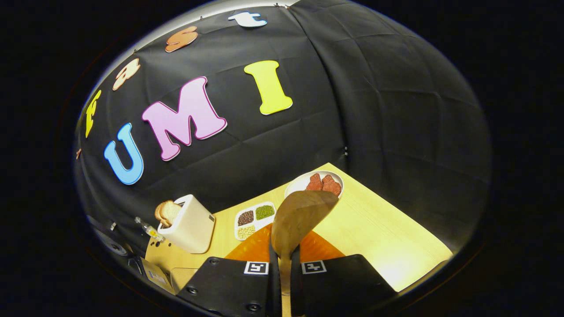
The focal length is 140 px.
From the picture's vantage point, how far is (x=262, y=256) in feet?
0.251

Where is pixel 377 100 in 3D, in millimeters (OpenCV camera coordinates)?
(480, -355, 526)

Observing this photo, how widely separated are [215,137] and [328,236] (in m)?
0.586

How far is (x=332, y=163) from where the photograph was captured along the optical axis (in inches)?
34.66

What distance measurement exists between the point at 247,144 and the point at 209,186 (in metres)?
0.298

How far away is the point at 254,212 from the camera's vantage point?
46.4 centimetres

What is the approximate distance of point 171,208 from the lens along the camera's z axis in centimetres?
33.2

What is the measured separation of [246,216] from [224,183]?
25.2 centimetres

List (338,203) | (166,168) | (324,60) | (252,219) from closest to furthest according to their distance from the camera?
1. (338,203)
2. (252,219)
3. (166,168)
4. (324,60)

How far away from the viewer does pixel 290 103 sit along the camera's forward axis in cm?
64.2

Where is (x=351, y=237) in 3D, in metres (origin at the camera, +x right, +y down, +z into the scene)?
(0.170, 0.209, 0.271)

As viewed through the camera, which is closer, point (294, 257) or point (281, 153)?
point (294, 257)

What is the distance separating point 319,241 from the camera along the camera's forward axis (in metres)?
0.095

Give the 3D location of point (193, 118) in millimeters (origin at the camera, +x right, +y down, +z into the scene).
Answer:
(-376, -210, 488)

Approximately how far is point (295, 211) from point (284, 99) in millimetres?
660

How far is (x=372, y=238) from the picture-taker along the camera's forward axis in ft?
0.779

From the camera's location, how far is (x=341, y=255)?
7.0 cm

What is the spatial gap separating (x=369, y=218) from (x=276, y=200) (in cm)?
32.6

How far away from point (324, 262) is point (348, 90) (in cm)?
83.2

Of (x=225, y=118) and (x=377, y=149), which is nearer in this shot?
(x=225, y=118)

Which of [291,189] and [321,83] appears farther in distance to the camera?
[321,83]

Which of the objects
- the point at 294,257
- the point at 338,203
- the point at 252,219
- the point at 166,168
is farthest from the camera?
the point at 166,168

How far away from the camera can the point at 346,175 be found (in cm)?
48.5
